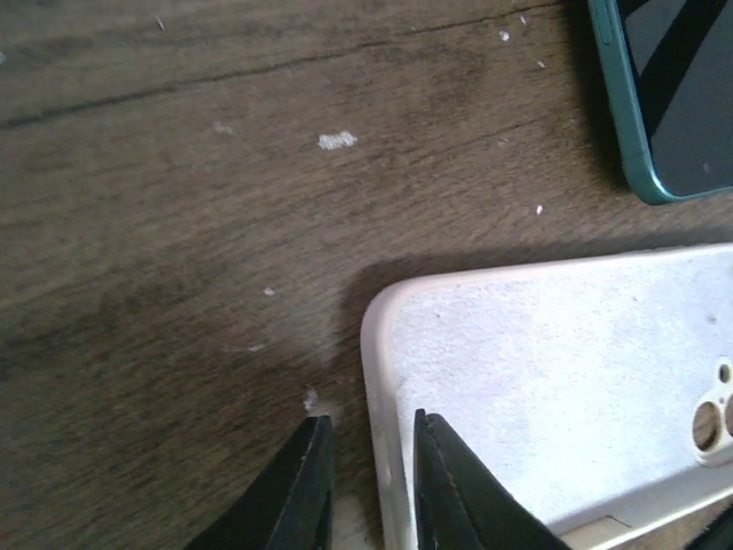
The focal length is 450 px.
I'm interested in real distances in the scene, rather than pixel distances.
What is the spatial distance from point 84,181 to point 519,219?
0.10 meters

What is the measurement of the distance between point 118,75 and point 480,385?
10.8 centimetres

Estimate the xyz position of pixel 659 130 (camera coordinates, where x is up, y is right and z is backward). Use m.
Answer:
(0.042, 0.081, -0.125)

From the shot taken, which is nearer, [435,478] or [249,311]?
[435,478]

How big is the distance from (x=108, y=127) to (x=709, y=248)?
175mm

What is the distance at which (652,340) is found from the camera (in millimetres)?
138

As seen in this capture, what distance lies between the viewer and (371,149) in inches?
4.31

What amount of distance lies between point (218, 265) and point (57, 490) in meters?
0.05

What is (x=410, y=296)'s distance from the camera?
0.349 ft

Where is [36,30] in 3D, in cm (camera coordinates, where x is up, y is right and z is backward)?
(4.7, -6.4, -8.5)

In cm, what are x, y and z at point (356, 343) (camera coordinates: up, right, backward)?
(-1.5, -0.3, -10.6)

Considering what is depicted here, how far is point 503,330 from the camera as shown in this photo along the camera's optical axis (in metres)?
0.12

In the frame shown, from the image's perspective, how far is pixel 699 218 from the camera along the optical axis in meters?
0.15

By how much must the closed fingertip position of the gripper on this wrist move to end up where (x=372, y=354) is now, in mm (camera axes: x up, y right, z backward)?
(18, 0, -6)

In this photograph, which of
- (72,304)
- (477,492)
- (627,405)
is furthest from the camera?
(627,405)

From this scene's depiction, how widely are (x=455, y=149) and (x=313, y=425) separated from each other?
3.05 inches

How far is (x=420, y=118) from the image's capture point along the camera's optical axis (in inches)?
4.52

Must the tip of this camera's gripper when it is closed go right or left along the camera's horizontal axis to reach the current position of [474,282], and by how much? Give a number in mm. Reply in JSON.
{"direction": "right", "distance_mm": 26}

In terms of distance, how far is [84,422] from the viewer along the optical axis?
8.5 cm

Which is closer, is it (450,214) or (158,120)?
(158,120)

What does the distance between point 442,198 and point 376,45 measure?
41 mm

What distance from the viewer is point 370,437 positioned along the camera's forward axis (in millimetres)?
106

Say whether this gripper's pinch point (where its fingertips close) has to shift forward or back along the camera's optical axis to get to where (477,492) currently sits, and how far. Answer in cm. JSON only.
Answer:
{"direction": "back", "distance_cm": 3.4}

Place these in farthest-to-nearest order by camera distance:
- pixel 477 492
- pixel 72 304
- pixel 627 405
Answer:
pixel 627 405, pixel 72 304, pixel 477 492

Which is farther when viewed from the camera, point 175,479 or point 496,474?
point 496,474

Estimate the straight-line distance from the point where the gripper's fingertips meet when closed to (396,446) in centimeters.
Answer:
0.9

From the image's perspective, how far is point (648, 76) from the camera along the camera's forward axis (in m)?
0.12
